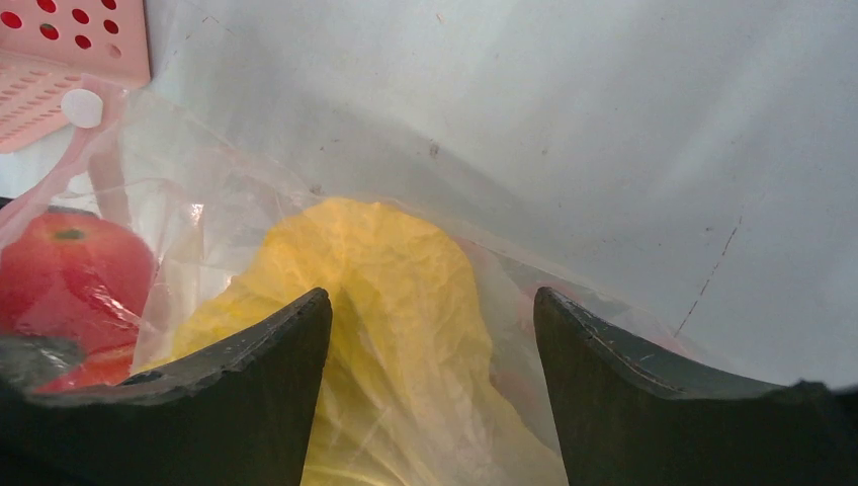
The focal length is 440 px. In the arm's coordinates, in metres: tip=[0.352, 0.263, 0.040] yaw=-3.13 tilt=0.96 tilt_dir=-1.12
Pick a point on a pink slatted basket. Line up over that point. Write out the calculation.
Pink slatted basket: at (67, 37)
Spot straight below the gripper: (430, 296)
Gap right in the image ≈ -0.225 m
Gap up in the image ≈ 0.131 m
Image right, in the arm's axes = (cos(yaw), sin(yaw)) = (cos(-3.13), sin(-3.13)) = (-1.000, -0.012)
Image up, in the arm's axes = (-sin(yaw), cos(yaw)) = (0.012, -1.000)
Move = gap right · image right + gap up · image up = -0.225 · (-1.000, -0.012) + 0.131 · (0.012, -1.000) = (0.227, -0.128) m
Target = tip + move = (0.352, 0.263) + (0.227, -0.128) = (0.579, 0.135) m
Length of the move = √(0.227² + (-0.128)²) = 0.261 m
Lined up to begin with (within 0.02 m)? 0.261 ≥ 0.02, so no
